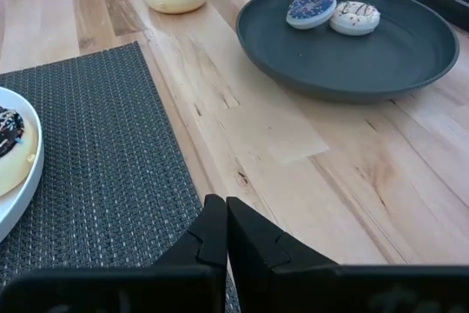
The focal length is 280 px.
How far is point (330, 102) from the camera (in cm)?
24.6
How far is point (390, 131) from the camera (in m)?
0.223
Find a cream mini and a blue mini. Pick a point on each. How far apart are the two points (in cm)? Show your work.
Cream mini: pixel (353, 17), depth ~ 28.5 cm
Blue mini: pixel (311, 13), depth ~ 29.0 cm
Gap in the image plane ~ 4.2 cm
Depth gap = 29.0 - 28.5 = 0.5 cm
Straight-line distance = sqrt(gap in the image plane**2 + depth gap**2) = sqrt(4.2**2 + 0.5**2) = 4.2 cm
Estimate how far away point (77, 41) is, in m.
0.329
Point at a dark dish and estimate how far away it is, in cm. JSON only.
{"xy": [353, 64], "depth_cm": 26.8}
